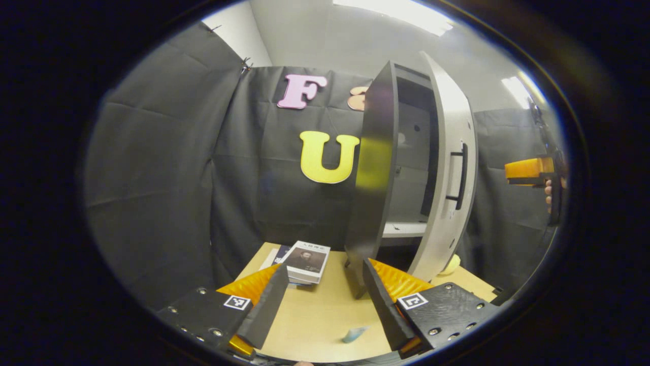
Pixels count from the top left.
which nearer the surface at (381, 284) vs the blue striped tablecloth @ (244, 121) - Blue striped tablecloth not visible
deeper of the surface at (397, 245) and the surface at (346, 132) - The surface at (346, 132)
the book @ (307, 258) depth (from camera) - 60.8 cm
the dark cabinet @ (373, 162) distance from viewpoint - 56.0 cm
